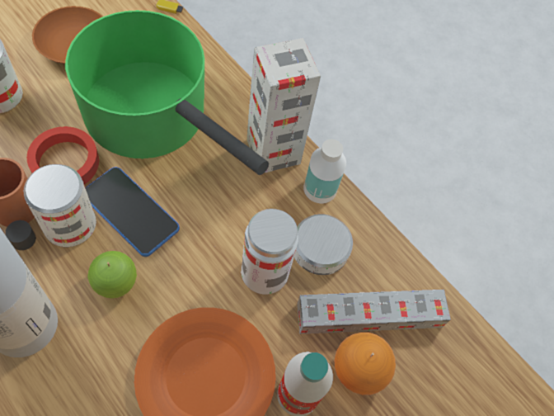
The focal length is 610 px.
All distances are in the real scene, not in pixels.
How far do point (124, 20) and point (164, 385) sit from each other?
552mm

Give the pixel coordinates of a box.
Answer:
(372, 311)

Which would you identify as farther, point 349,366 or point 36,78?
point 36,78

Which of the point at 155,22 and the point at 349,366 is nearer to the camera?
the point at 349,366

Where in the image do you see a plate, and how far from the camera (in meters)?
(205,366), 0.802 meters

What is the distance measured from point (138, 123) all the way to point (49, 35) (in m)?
0.31

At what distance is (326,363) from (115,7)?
2.487 ft

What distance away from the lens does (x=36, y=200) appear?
77.7 cm

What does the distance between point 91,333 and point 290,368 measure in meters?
0.29

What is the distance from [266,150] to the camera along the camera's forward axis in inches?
35.44

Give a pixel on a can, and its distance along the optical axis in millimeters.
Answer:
(322, 244), 868 millimeters

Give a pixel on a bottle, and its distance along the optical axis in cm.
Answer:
(304, 383), 68.0 cm

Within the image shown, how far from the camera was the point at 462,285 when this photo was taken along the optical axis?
69.33 inches

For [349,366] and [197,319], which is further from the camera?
[197,319]

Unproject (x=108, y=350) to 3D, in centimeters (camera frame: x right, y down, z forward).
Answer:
(-22.2, 18.7, 80.5)

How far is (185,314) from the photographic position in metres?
0.82

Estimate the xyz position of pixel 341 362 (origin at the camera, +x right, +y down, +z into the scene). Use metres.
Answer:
(0.081, 0.195, 0.770)

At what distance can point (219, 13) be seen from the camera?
7.146 ft

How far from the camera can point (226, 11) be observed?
2185 millimetres

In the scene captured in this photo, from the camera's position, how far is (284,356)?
823 millimetres

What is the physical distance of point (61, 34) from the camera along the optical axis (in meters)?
1.05
